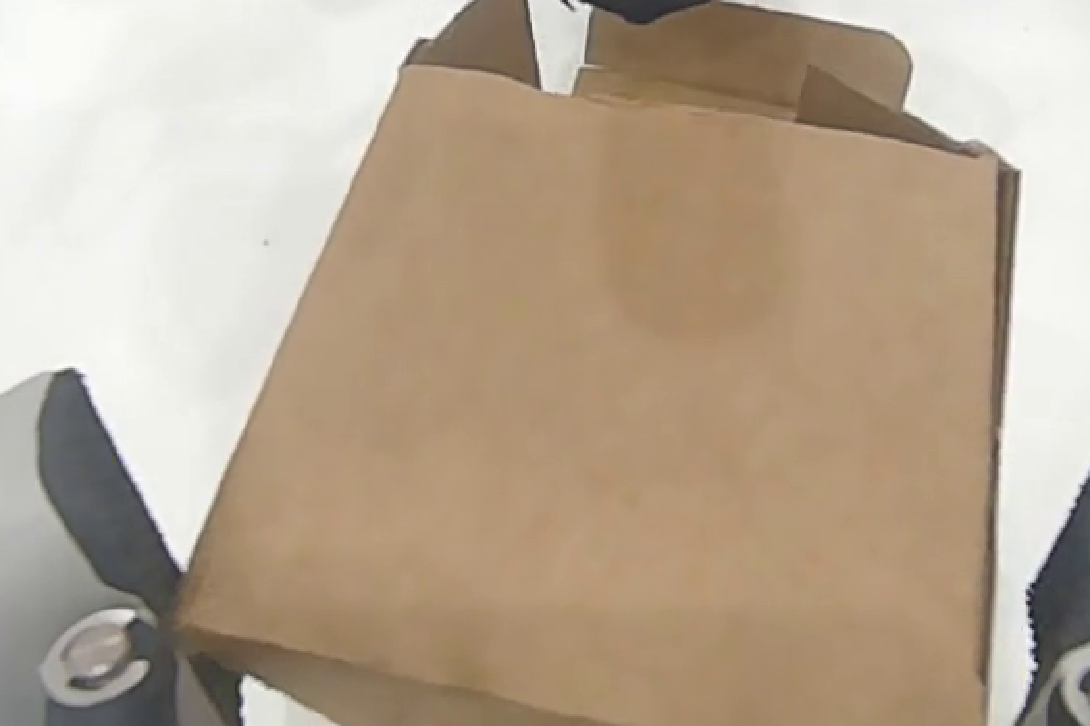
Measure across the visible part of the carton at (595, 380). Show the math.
Actual size ≈ 7.5 cm
Opposite edges: (295, 311), (996, 473)
Size in pixels = sqrt((996 - 295)^2 + (473 - 311)^2) = 719 px
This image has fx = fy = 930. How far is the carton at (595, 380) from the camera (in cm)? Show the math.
Distance = focal length * actual size / size in pixels = 930 * 7.5 / 719 = 9.7 cm
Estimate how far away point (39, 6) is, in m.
0.252
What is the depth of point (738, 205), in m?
0.104
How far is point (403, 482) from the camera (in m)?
0.087
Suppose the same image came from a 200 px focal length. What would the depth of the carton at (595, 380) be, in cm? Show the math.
Distance = focal length * actual size / size in pixels = 200 * 7.5 / 719 = 2.1 cm
